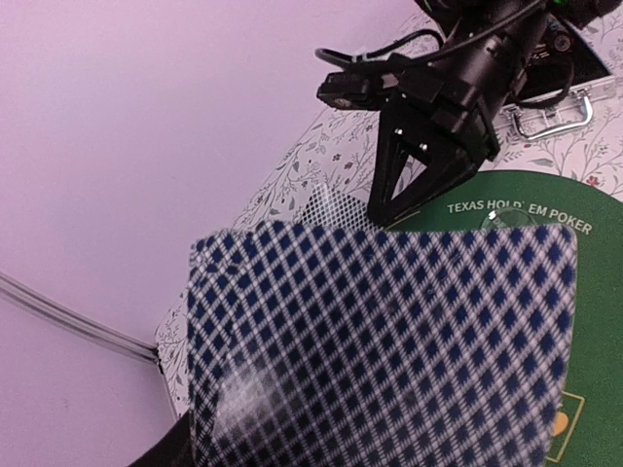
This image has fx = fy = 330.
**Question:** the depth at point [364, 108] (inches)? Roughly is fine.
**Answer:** ~10 inches

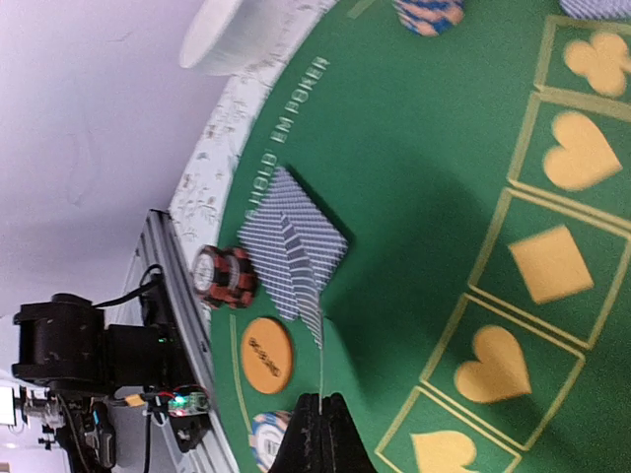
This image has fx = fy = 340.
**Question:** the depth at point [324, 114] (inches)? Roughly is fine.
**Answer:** ~8 inches

